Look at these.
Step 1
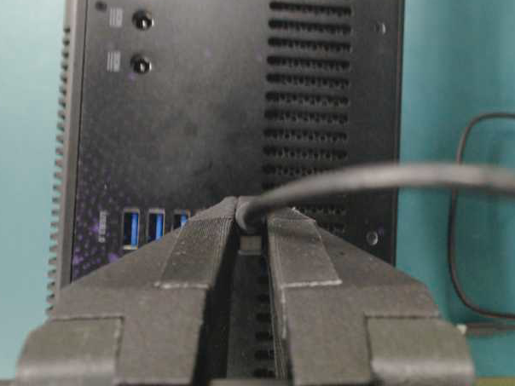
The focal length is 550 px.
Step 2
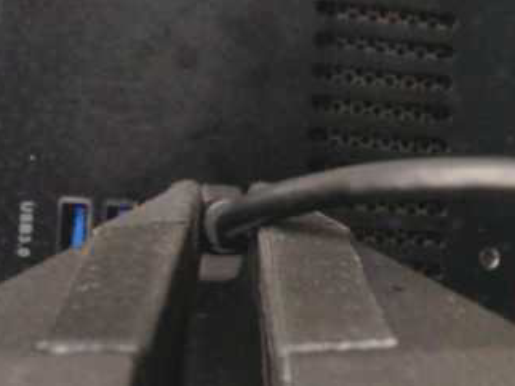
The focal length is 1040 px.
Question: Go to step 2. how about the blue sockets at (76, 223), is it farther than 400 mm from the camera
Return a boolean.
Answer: false

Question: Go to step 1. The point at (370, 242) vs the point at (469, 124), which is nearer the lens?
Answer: the point at (370, 242)

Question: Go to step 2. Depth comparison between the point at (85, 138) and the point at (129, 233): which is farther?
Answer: the point at (85, 138)

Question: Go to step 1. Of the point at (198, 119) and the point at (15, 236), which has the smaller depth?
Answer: the point at (198, 119)

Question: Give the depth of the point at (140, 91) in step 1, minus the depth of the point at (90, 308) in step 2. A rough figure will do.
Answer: 77 mm

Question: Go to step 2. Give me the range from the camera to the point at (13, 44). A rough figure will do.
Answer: 181 mm

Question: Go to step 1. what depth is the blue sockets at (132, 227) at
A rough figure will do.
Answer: 178 mm

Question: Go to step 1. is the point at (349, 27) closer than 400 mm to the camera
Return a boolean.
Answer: true

